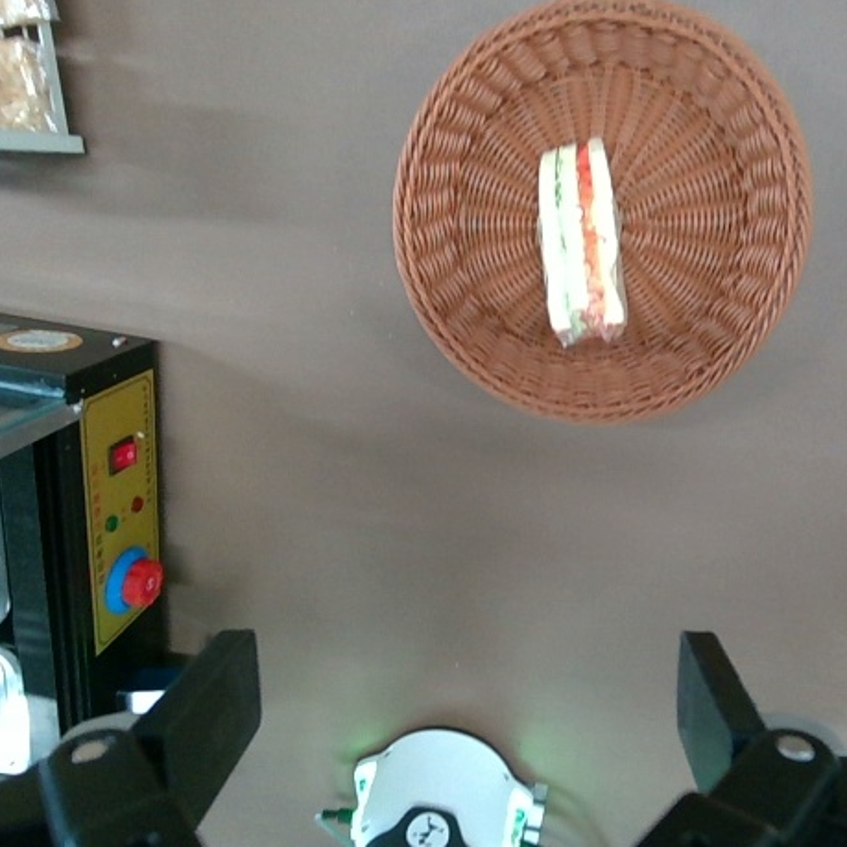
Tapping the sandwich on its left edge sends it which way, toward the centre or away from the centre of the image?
Away from the centre
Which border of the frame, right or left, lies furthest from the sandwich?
Left
